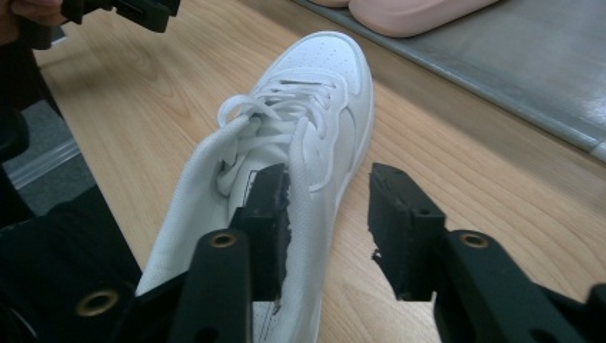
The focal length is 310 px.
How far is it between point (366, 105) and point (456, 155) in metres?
0.086

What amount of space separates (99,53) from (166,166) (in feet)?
0.731

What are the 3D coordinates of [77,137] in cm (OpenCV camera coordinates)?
(-22.2, -3.3, 30.5)

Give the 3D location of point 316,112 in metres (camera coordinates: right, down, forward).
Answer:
(0.008, -0.032, 0.169)

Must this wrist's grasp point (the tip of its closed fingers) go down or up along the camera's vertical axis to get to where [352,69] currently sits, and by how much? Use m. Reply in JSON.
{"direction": "up", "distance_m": 0.081}

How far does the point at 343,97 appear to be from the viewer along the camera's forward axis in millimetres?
197

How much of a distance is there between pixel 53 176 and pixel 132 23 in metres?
0.990

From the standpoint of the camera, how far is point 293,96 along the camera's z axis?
18.7cm

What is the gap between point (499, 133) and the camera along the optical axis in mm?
250

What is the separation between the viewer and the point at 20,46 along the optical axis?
292mm

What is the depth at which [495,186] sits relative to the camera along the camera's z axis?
0.741 feet

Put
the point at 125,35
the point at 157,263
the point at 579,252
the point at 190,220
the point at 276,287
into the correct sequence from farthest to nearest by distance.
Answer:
the point at 125,35, the point at 579,252, the point at 190,220, the point at 157,263, the point at 276,287

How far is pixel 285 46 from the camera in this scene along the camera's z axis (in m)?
0.347

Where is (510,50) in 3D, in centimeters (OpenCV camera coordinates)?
(20.2, -11.6, 29.8)

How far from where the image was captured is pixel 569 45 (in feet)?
0.962

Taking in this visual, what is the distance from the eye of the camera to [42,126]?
1261 mm

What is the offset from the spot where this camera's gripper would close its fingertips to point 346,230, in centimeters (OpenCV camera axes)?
(2.3, 3.6, 10.9)

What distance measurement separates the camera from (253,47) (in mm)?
352

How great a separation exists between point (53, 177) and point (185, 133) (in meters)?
1.134

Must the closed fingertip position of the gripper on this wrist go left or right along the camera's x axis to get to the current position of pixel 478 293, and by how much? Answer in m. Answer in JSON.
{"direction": "right", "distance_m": 0.023}

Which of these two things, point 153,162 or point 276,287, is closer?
point 276,287

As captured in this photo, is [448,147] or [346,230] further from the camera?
[448,147]

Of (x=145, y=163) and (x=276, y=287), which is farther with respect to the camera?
(x=145, y=163)

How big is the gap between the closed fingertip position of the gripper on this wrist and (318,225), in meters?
0.016

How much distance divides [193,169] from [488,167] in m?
0.214

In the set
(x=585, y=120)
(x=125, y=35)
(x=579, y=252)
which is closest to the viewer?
(x=579, y=252)

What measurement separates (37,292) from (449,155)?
372 mm
